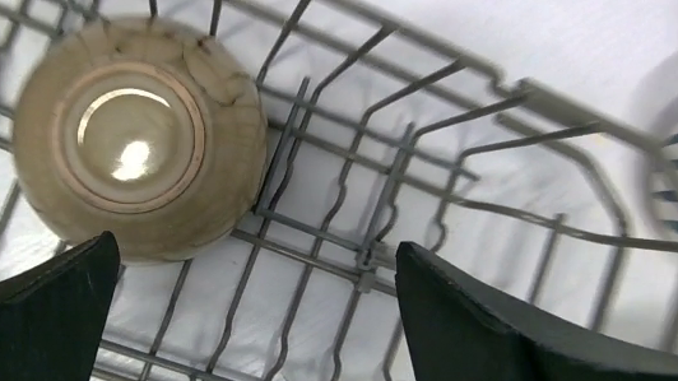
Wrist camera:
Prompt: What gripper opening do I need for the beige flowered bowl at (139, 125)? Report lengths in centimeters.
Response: Roughly 9.6 cm.

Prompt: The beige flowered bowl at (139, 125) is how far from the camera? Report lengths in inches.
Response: Roughly 6.9 in.

